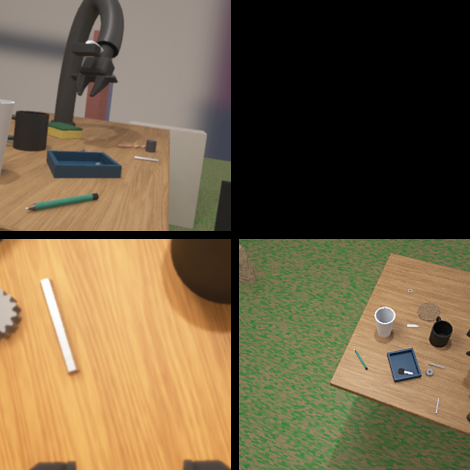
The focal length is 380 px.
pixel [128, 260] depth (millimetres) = 238
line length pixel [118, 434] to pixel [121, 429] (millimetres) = 4
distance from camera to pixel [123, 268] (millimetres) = 237
